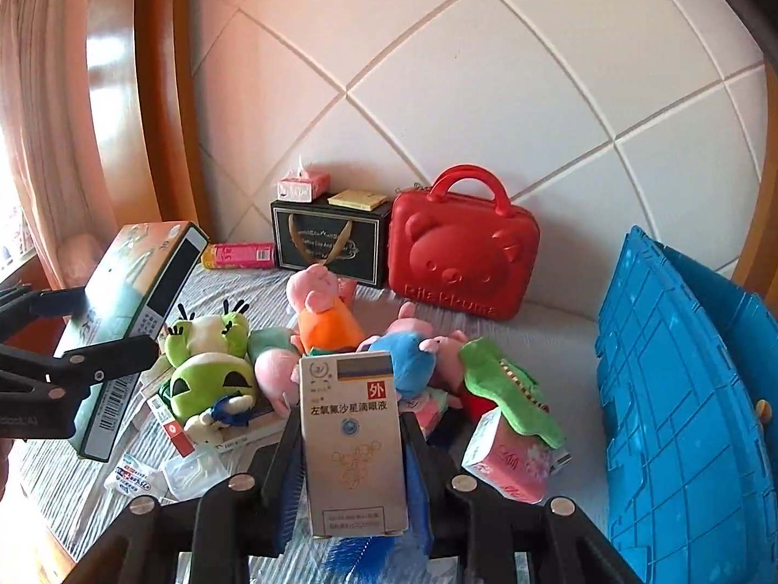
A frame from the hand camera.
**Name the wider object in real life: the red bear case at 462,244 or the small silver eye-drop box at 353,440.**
The red bear case.

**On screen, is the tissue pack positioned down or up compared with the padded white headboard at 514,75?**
Down.

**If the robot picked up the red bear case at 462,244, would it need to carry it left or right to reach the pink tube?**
Left.

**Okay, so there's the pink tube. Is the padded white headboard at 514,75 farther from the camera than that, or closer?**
Closer.

